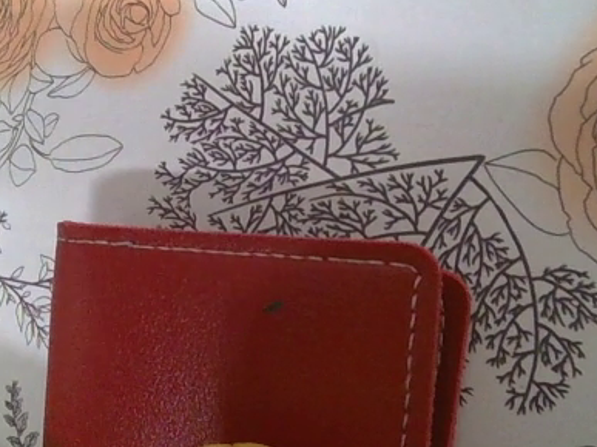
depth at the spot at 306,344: 9.2 centimetres.
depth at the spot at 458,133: 10.2 centimetres.
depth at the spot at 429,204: 10.3 centimetres.
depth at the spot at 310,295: 9.2 centimetres.
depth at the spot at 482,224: 10.0 centimetres.
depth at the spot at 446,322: 9.6 centimetres.
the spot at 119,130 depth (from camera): 12.7 centimetres.
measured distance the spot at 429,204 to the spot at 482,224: 0.9 centimetres.
